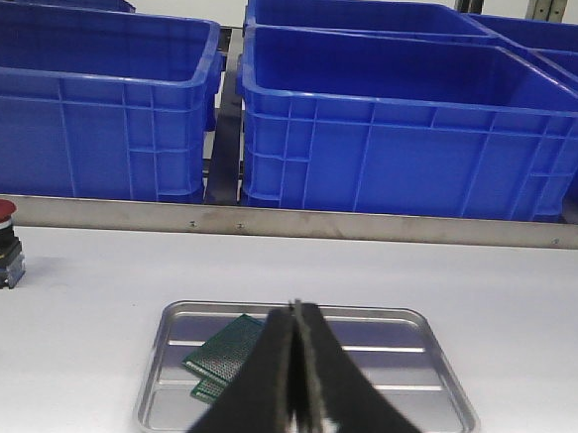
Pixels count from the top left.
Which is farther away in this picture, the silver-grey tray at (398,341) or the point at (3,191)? The point at (3,191).
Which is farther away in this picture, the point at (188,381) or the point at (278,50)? The point at (278,50).
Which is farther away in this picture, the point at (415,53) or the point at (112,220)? The point at (415,53).
